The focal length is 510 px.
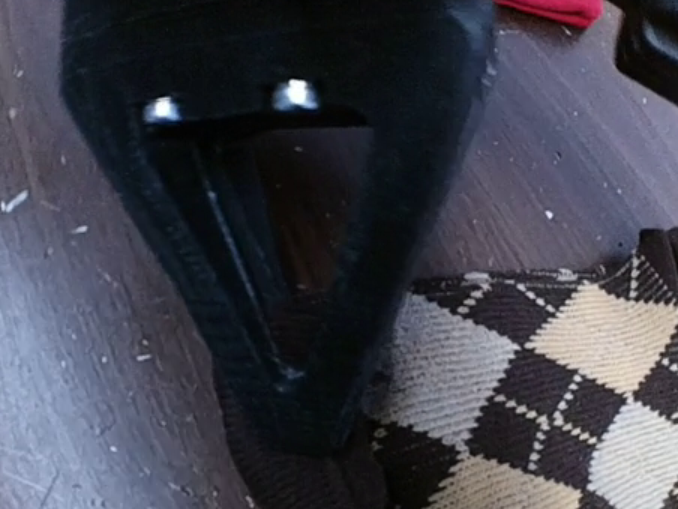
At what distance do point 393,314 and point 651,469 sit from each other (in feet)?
0.32

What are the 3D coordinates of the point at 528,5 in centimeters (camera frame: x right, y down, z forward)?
(8.5, -11.2, 20.0)

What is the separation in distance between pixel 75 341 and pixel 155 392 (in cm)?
2.2

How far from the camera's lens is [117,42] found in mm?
63

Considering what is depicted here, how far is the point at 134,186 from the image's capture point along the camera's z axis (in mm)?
74

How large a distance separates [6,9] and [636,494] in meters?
0.25

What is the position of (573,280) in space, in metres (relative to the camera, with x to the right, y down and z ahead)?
(0.068, 0.007, 0.138)

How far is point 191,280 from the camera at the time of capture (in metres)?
0.08

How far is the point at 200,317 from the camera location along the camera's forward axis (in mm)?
84

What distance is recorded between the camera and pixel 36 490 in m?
0.09

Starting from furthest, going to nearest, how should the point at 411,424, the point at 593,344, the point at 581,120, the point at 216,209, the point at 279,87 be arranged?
the point at 581,120
the point at 593,344
the point at 411,424
the point at 216,209
the point at 279,87

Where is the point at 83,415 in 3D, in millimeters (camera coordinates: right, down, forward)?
(-55, 34, 96)

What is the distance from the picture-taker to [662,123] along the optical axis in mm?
201

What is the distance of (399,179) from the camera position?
2.53 inches

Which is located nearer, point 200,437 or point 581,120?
point 200,437

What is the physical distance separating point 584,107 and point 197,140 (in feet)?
0.55

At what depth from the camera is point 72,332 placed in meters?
0.10

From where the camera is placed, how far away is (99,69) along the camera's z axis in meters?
0.07

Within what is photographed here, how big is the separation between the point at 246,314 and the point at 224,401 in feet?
0.10

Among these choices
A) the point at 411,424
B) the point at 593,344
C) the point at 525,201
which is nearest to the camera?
the point at 411,424

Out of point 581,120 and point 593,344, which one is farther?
point 581,120

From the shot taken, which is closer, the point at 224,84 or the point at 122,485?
the point at 224,84
